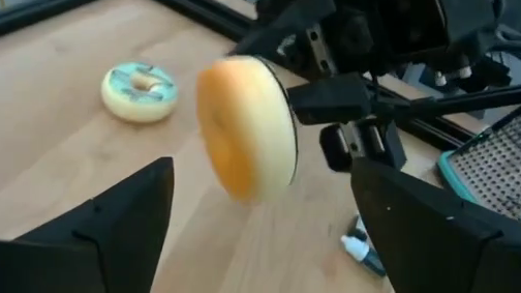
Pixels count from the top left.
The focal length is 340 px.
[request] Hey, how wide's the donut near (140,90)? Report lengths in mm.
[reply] 76
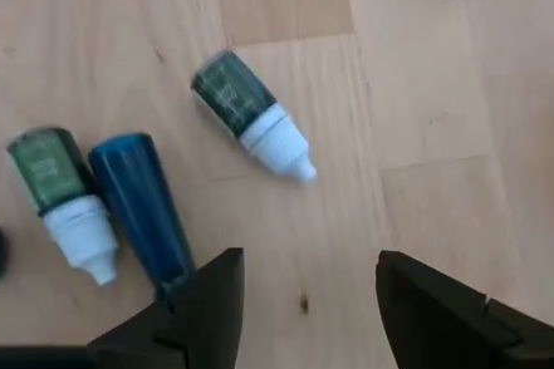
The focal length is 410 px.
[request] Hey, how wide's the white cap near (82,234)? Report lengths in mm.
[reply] 15
